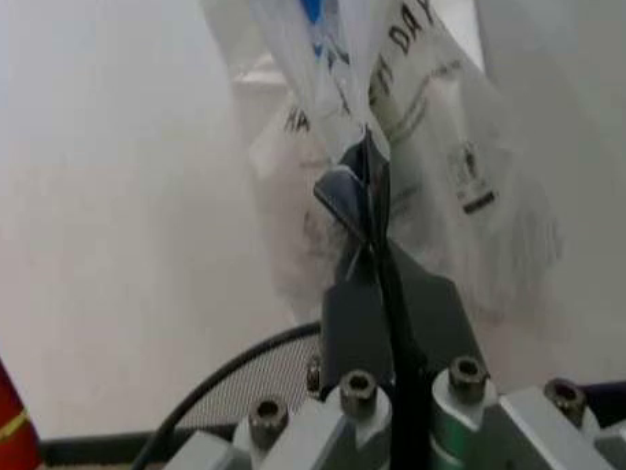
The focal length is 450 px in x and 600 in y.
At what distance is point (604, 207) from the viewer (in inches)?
17.91

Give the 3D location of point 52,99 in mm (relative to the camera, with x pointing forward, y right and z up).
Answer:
(619, -350, 136)

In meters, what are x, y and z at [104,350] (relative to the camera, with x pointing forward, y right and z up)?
(0.717, -0.332, -0.138)

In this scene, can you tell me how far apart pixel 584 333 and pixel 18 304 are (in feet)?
2.83

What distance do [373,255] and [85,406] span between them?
0.80 meters

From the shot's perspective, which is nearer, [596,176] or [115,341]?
[596,176]

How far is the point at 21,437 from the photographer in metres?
0.93

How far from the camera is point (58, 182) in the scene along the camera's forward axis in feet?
2.16

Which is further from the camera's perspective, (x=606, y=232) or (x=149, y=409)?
(x=149, y=409)

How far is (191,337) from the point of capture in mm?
639

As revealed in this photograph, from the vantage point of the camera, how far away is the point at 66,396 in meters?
0.79

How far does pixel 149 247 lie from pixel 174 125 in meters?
0.14

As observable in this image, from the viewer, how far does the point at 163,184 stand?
0.59 meters

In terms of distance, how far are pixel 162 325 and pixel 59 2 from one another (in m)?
0.34

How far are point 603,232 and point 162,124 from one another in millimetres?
518

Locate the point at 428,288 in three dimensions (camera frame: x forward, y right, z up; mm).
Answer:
(118, 31, -11)

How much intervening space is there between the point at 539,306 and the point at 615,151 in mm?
151

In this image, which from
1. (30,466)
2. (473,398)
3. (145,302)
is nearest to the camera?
(473,398)

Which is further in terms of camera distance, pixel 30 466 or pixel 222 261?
pixel 30 466

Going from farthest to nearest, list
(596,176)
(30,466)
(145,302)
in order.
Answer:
(30,466) → (145,302) → (596,176)

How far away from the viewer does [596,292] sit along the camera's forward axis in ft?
1.59

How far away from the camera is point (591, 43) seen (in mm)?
415

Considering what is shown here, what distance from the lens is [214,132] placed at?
540mm
